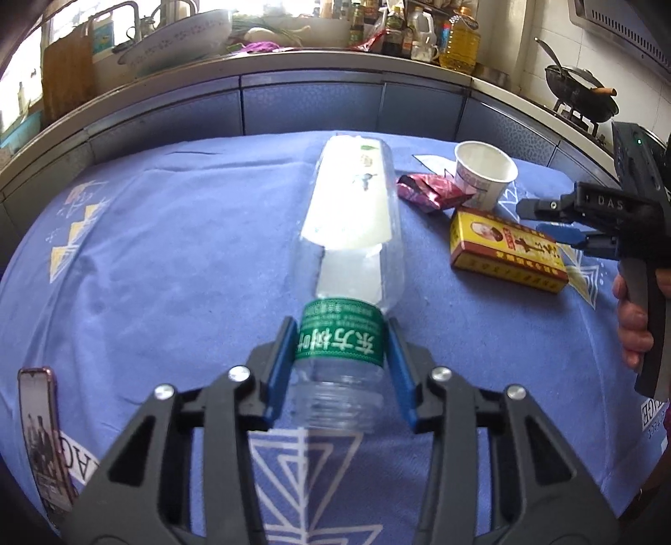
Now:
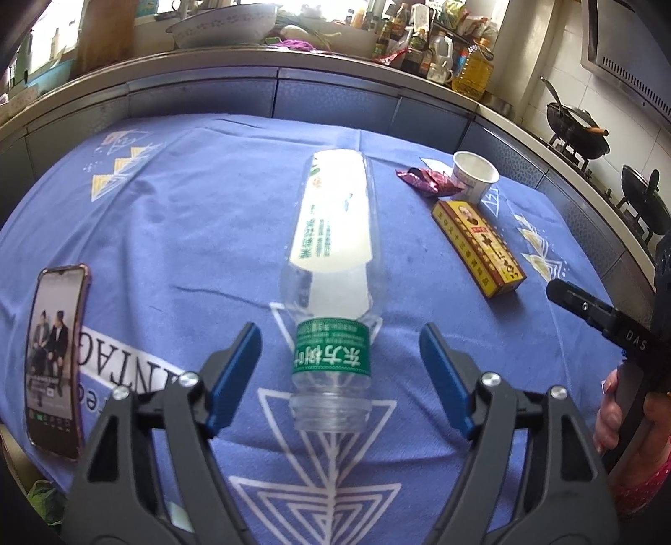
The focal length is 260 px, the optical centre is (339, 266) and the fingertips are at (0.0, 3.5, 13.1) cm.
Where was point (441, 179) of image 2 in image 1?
[443, 185]
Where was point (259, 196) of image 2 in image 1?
[201, 260]
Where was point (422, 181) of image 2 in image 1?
[417, 193]
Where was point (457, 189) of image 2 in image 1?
[466, 196]
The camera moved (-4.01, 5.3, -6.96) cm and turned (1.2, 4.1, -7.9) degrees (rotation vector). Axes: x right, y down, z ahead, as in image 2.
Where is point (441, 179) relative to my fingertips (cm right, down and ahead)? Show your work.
In image 1: (443, 185)
Lens distortion: too large to triangulate
Depth ~ 30.1 cm
Right of the camera ~ 13.1 cm
Down from the camera ~ -11.2 cm
Offset = (right, down, depth) - fingertips = (13.1, -11.2, 30.1) - (0.0, 3.5, 13.1) = (13.1, -14.7, 17.0) cm
Is that point where the fingertips would close? no
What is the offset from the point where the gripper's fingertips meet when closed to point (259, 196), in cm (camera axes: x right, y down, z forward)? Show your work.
In image 1: (201, 260)
Lens distortion: too large to triangulate
Depth ~ 24.5 cm
Right of the camera ~ -8.0 cm
Down from the camera ~ -7.0 cm
Offset = (right, down, depth) - fingertips = (-8.0, -7.0, 24.5) - (0.0, 3.5, 13.1) = (-8.0, -10.5, 11.4) cm
Is that point where the fingertips would close? no
